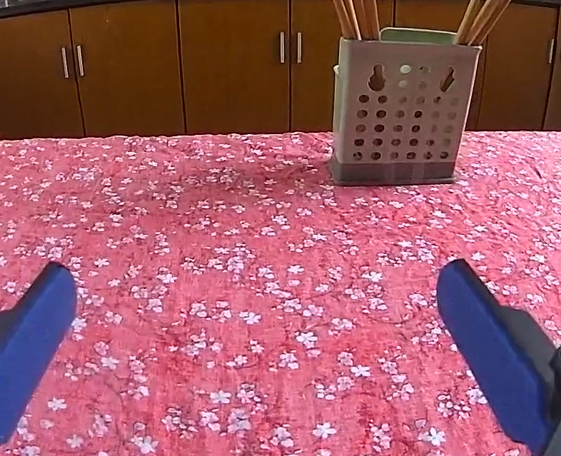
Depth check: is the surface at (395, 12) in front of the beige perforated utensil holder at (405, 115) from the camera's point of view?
no
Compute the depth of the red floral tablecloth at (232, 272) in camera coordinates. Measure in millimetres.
324mm
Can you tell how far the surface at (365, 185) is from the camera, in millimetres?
436mm
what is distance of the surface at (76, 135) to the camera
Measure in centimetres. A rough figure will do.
150cm
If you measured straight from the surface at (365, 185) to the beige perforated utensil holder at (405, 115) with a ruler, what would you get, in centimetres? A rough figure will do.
8cm
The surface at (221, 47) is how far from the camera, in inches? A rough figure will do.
55in
